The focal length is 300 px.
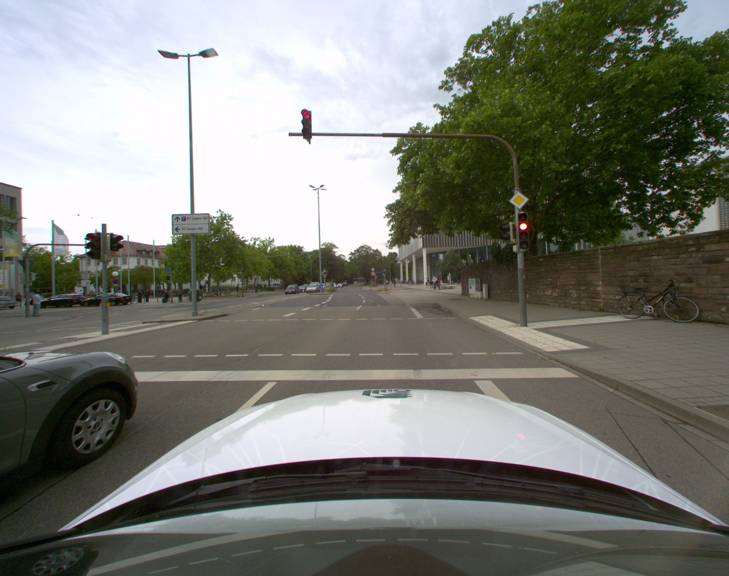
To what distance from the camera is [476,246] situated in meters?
63.8

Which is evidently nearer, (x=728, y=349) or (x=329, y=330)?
(x=728, y=349)

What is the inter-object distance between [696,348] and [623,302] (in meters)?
4.96

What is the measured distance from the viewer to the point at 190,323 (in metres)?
12.1

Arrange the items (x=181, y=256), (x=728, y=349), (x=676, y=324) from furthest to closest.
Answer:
(x=181, y=256), (x=676, y=324), (x=728, y=349)

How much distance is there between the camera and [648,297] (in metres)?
8.41

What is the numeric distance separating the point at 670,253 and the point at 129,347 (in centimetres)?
1433

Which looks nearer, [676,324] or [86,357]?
[86,357]

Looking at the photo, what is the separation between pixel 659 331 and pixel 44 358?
1027cm

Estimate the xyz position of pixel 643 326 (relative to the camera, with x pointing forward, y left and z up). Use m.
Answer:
(7.10, -7.05, -0.96)

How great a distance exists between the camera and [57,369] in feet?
31.8

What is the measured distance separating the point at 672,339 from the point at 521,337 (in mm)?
2852

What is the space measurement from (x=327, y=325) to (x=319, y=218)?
31.9 meters

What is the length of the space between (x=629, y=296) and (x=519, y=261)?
6.65m

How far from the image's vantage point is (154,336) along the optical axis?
29.4ft

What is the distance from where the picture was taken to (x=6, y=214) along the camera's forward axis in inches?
946

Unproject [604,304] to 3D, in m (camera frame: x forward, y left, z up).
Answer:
(9.92, -8.44, -0.59)

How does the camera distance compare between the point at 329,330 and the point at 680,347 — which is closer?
the point at 680,347

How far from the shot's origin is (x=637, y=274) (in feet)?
28.5

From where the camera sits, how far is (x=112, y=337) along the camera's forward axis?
360 inches

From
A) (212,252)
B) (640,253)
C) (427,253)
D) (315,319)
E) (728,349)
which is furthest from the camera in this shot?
(427,253)

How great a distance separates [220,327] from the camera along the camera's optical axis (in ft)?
34.8

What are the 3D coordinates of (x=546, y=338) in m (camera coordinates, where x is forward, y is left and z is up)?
(6.91, -4.39, -1.20)
